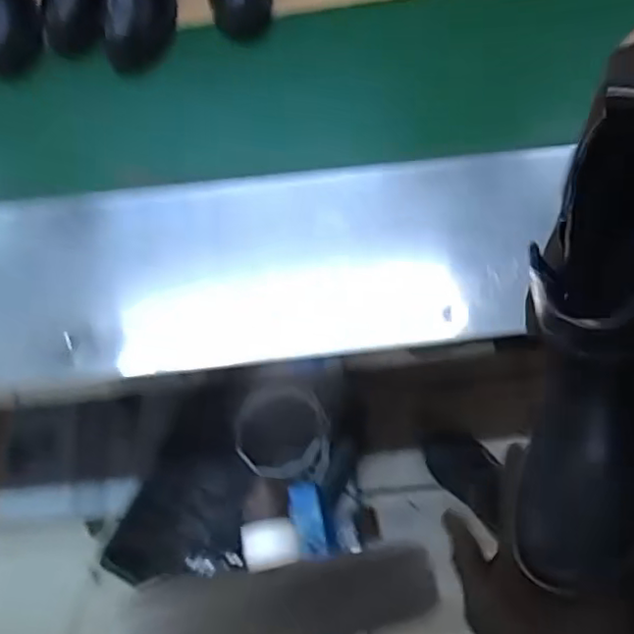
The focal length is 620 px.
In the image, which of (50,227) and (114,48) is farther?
(114,48)

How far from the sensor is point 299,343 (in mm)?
732

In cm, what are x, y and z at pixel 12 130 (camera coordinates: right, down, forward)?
(-43.5, -26.8, 90.3)

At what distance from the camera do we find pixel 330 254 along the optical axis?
0.745m

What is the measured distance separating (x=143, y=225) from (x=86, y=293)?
0.105 metres

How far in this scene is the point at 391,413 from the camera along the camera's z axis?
136.5cm

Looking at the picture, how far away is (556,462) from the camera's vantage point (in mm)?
342

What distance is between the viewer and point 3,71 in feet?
2.797

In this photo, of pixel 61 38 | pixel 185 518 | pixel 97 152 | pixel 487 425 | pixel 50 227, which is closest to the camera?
pixel 50 227

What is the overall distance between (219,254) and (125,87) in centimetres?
32.5

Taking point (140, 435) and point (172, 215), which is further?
point (140, 435)

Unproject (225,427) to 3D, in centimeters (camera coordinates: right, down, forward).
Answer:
(-16.9, 20.4, 116.0)

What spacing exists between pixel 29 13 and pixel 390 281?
0.635m

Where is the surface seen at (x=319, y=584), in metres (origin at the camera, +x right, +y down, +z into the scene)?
(0.002, 0.175, 0.410)

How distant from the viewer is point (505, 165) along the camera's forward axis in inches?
28.37

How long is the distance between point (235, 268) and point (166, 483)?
0.530m

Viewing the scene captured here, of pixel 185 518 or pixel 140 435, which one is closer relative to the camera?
pixel 185 518

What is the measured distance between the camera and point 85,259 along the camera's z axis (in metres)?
0.739

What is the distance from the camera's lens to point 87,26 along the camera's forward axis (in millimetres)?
831

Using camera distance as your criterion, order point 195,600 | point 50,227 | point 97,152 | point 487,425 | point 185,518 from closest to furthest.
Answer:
point 195,600 → point 50,227 → point 97,152 → point 185,518 → point 487,425

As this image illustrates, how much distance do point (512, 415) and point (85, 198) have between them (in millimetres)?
984

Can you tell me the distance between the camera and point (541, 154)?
2.353 feet

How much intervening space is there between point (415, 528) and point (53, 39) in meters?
1.067
